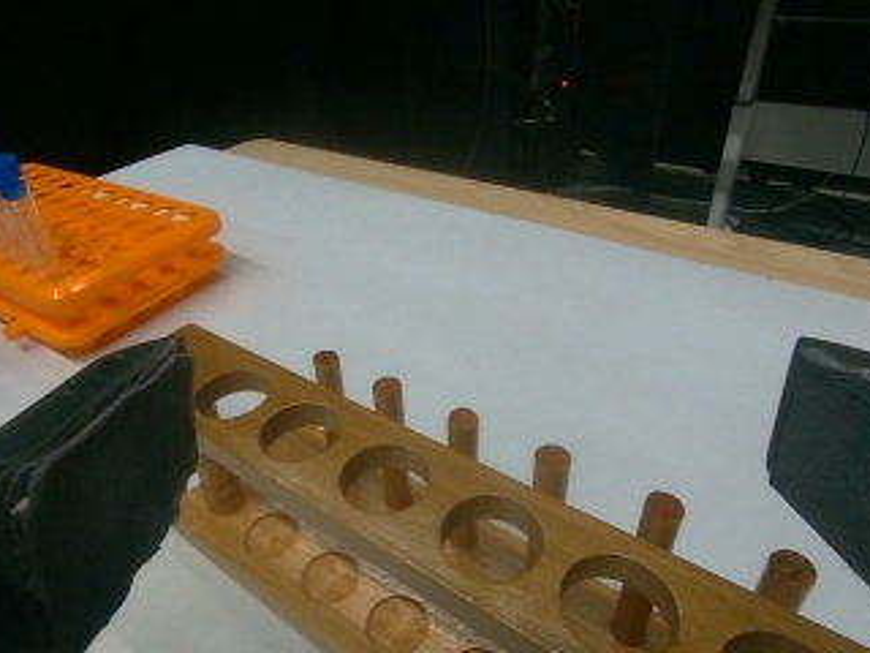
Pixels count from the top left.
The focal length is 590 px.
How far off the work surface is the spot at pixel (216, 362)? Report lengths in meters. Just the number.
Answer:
0.084
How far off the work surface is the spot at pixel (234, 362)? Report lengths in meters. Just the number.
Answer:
0.084
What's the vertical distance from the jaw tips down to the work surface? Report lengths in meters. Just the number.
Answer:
0.129
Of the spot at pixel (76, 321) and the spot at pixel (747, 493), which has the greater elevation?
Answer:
spot at pixel (76, 321)
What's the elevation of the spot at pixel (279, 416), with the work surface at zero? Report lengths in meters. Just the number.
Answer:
0.083
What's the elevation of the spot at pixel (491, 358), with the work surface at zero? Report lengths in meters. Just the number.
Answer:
0.000
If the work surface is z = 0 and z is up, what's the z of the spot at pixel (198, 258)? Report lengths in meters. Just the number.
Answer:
0.022
